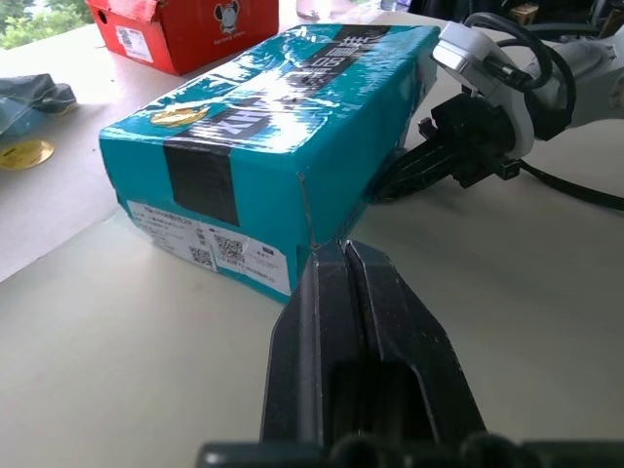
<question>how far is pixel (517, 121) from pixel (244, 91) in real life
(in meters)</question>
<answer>0.180 meters</answer>
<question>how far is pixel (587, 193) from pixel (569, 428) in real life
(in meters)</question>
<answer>0.200 meters</answer>
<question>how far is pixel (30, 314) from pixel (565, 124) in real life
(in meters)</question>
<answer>0.364 meters</answer>
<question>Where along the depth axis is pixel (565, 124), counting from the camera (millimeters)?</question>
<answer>268 millimeters</answer>
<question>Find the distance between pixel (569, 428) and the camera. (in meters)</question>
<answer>0.184 meters</answer>
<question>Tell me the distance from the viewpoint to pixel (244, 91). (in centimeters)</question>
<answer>23.3 centimeters</answer>
